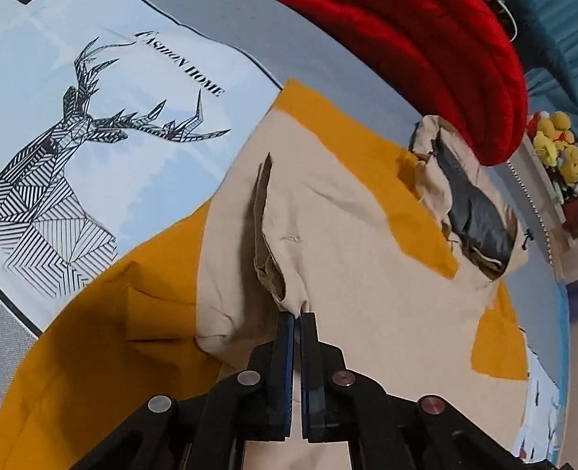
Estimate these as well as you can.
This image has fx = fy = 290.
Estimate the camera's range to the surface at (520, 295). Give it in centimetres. 49.0 centimetres
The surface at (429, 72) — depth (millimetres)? 417 millimetres
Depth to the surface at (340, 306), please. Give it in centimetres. 19.2 centimetres
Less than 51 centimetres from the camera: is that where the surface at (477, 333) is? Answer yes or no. yes
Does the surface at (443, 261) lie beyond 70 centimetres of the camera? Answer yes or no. no
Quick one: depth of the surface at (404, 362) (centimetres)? 21.9 centimetres
